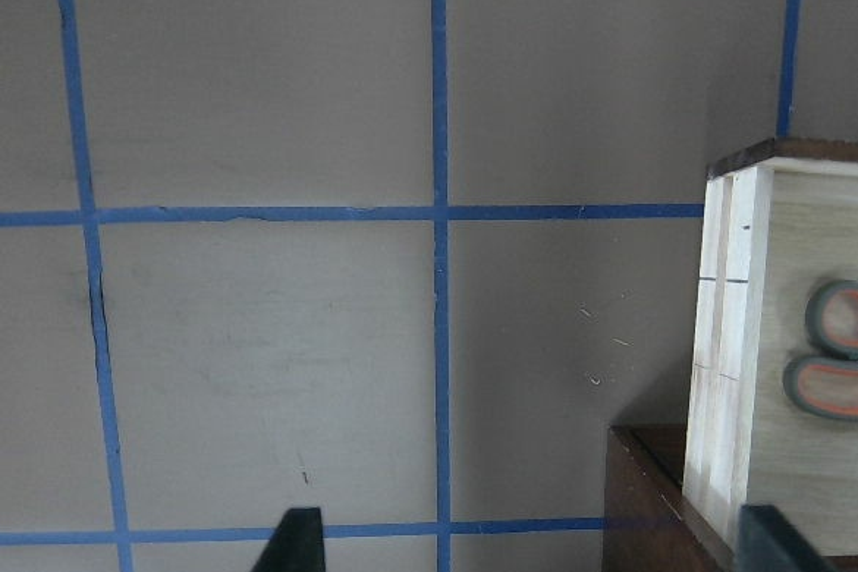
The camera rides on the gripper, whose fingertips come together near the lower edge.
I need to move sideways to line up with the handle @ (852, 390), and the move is 20 centimeters to the right.
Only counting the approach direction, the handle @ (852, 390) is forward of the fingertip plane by 23 centimeters.
